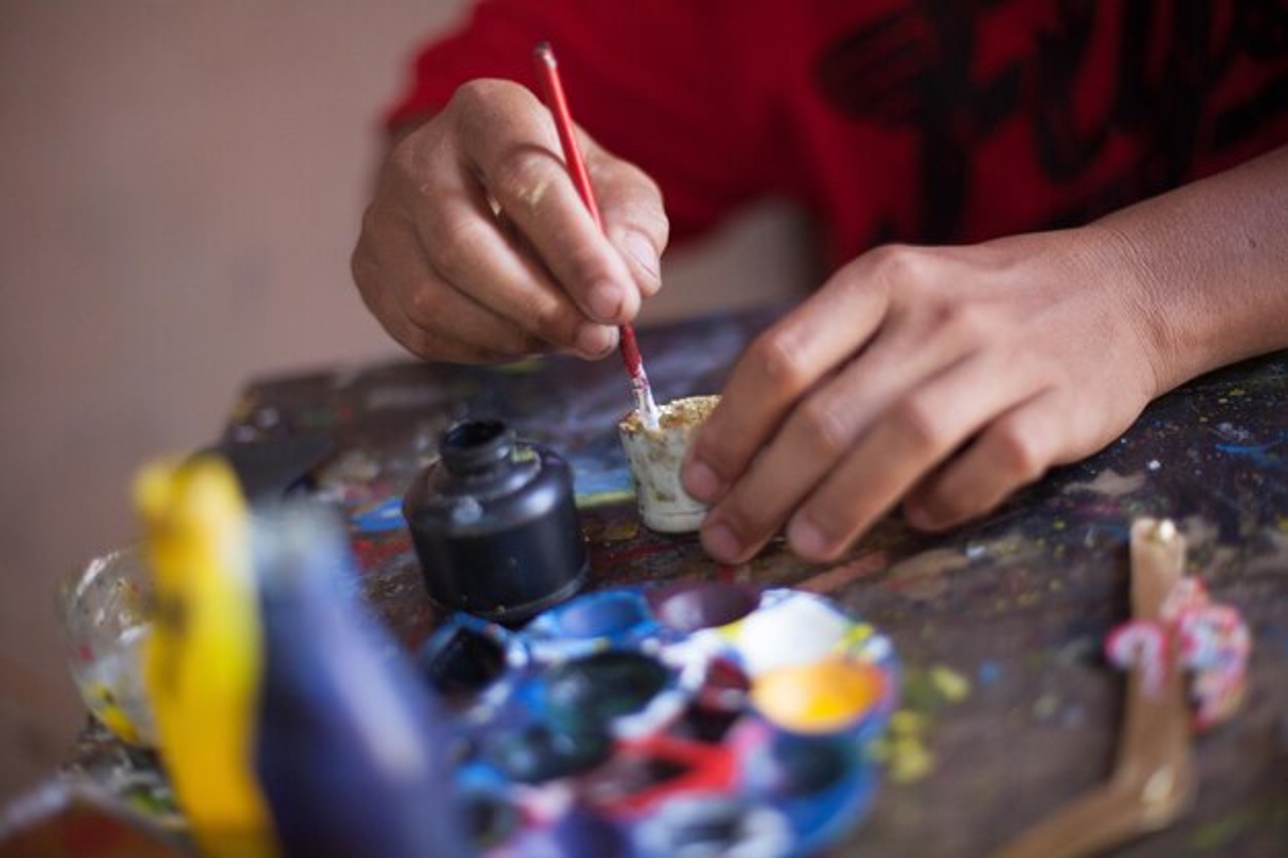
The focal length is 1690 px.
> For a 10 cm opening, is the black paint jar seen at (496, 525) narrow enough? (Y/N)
Y
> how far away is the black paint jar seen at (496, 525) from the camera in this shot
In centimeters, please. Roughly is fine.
49 cm
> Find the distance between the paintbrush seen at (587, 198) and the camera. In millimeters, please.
545 mm
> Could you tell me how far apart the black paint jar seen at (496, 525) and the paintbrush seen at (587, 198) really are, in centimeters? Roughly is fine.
12 cm
